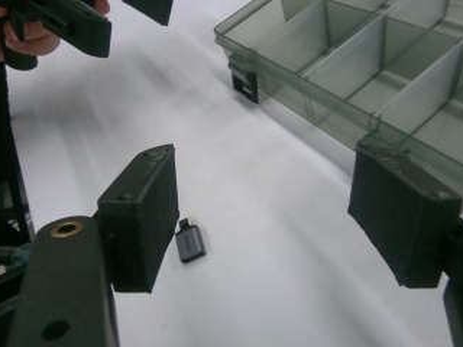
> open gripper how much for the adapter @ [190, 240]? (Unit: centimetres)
1.5 centimetres
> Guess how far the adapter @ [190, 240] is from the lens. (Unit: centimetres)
17.8 centimetres
